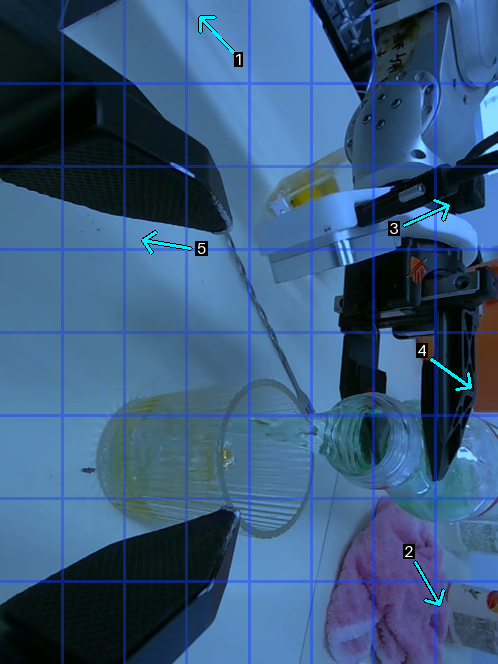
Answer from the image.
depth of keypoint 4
Around 183 mm.
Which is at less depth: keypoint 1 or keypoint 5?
Keypoint 5, I think.
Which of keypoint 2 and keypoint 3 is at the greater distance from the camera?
keypoint 2
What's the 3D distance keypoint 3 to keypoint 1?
I get 293 mm.
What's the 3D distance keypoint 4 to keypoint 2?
~310 mm
